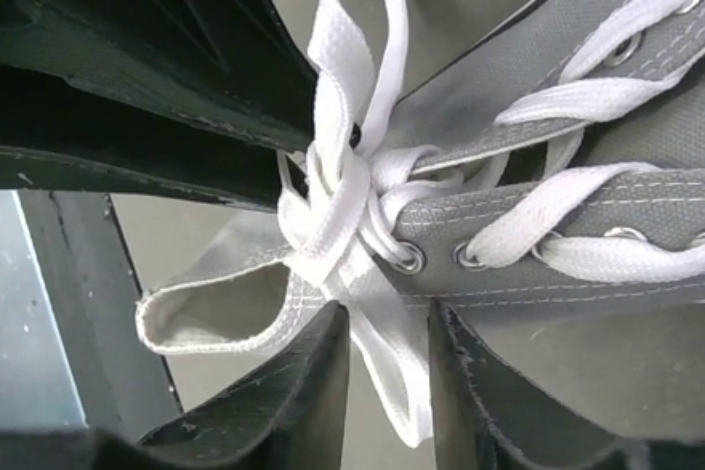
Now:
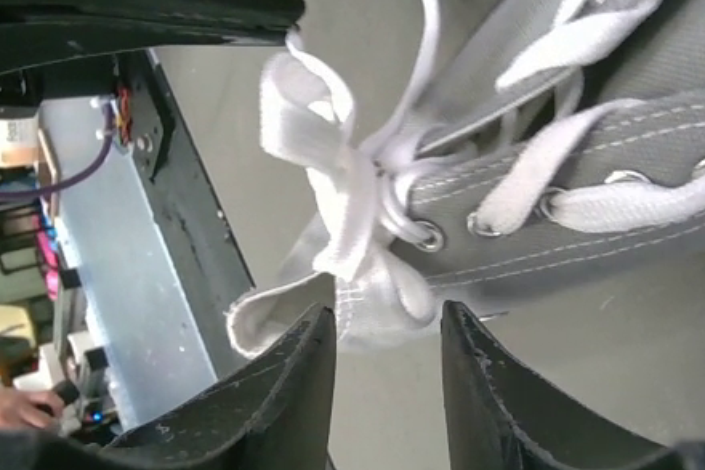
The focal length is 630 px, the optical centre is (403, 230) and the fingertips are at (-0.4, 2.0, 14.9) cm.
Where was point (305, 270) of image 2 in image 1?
[233, 265]
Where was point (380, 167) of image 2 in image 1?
[372, 181]
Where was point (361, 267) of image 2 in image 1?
[330, 276]
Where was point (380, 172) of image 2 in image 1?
[370, 186]
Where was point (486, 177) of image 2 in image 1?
[485, 210]
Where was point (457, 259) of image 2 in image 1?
[431, 283]
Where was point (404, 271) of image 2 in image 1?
[379, 287]
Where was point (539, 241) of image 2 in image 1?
[521, 278]
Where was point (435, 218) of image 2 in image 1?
[420, 242]
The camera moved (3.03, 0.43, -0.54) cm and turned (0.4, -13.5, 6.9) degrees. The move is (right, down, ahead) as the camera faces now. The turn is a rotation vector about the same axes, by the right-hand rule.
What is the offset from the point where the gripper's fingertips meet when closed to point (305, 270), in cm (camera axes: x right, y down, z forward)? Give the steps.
Match in image 1: (233, 265)
Lens distortion: small
With the camera's turn undone = (233, 265) rotated by (-0.4, 13.5, -6.9) degrees = (390, 279)
Shift in x = 390 - 305 = 85 px
Pixels from centre = 390 - 403 = -13 px
Depth = (focal length · move right - pixels from centre · move ahead) / shift = (630 · 3.03 - (-13) · (-0.54)) / 85 = (1908.9 - 7.02) / 85 = 1901.88 / 85 = 22.4 cm
Right of the camera = (x - centre x) · depth / focal length = (305 - 403) · 22.4 / 630 = -3.5 cm
Down from the camera = (y - centre y) · depth / focal length = (270 - 230) · 22.4 / 630 = 1.4 cm
Offset = (right, down, depth) - fingertips = (-3.5, 1.4, 22.4) - (-0.4, 2.0, 14.9) = (-3.1, -0.6, 7.5) cm
Would the fingertips close on that exact spot? no
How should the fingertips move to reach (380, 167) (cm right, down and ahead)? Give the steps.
Match in image 1: (372, 181)
Lens distortion: small
With the camera's turn undone = (372, 181) rotated by (-0.4, 13.5, -6.9) degrees = (516, 180)
Shift in x = 516 - 380 = 136 px
Pixels from centre = 516 - 403 = 113 px
Depth = (focal length · move right - pixels from centre · move ahead) / shift = (630 · 3.03 - 113 · (-0.54)) / 136 = (1908.9 - (-61.02)) / 136 = 1969.92 / 136 = 14.5 cm
Right of the camera = (x - centre x) · depth / focal length = (380 - 403) · 14.5 / 630 = -0.5 cm
Down from the camera = (y - centre y) · depth / focal length = (167 - 230) · 14.5 / 630 = -1.4 cm
Offset = (right, down, depth) - fingertips = (-0.5, -1.4, 14.5) - (-0.4, 2.0, 14.9) = (-0.1, -3.4, -0.4) cm
Would the fingertips close on that exact spot? no
